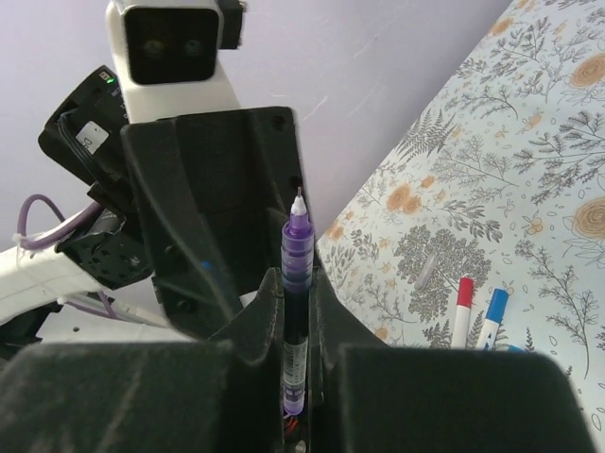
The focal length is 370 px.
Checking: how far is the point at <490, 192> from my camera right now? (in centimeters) Close to 41.3 centimeters.
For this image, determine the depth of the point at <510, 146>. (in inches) 16.5 inches from the camera.
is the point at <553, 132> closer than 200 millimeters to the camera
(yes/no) No
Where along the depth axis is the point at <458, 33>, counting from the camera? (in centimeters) Around 60.9 centimeters.
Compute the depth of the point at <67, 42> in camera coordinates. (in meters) It's about 0.542 meters away.
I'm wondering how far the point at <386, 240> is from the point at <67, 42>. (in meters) Around 0.550 meters.
